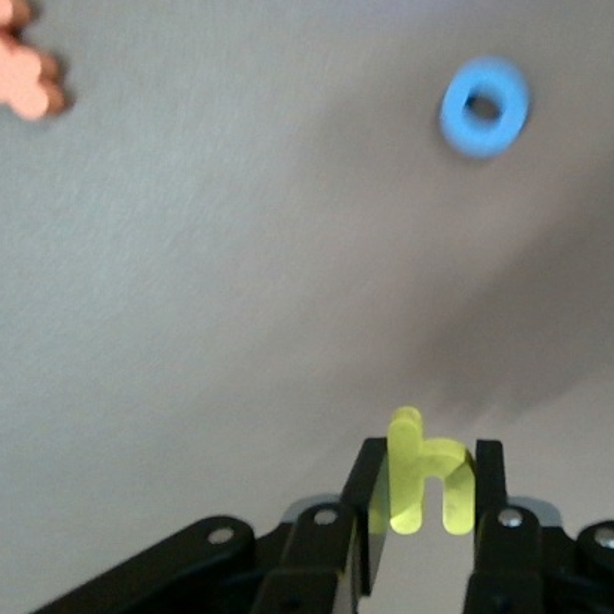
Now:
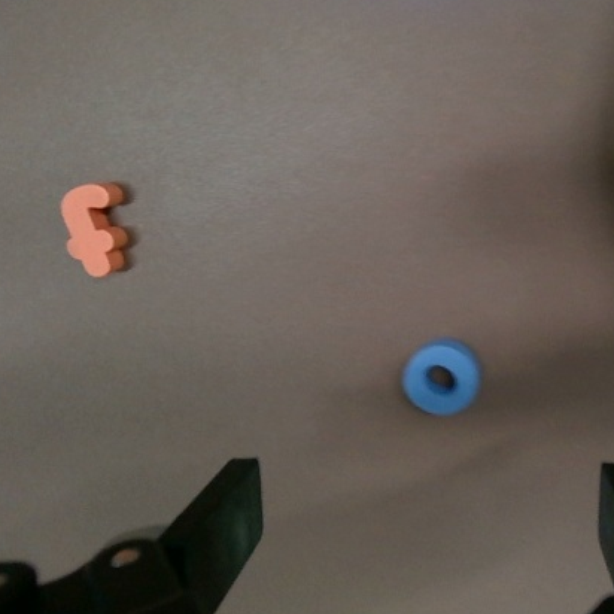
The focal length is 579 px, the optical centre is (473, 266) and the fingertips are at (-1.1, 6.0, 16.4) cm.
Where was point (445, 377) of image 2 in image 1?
[490, 108]
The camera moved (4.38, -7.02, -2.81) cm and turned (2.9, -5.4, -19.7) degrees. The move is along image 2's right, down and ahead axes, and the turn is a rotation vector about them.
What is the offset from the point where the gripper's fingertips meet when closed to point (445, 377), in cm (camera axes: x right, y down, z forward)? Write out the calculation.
Match in image 1: (490, 108)
Lens distortion: small
Corrected for the turn = (490, 108) rotated by (-2.9, 5.4, 19.7) degrees = (591, 161)
Parallax in y = 161 - 377 = -216 px
Pixels from centre = 161 - 266 = -105 px
Depth = (focal length × move down - pixels from centre × move ahead) / parallax = (579 × (-7.02) - (-105) × (-2.81)) / (-216) = (-4064.58 - 295.05) / (-216) = -4359.63 / (-216) = 20.2 cm
Right of the camera = (x - centre x) × depth / focal length = (445 - 473) × 20.2 / 579 = -1.0 cm
Down from the camera = (y - centre y) × depth / focal length = (377 - 266) × 20.2 / 579 = 3.9 cm
From the fingertips = (right, down, depth) - fingertips = (-1.0, 3.9, 20.2) - (-1.1, 6.0, 16.4) = (0.1, -2.1, 3.8) cm
Is that point where the fingertips would close? no
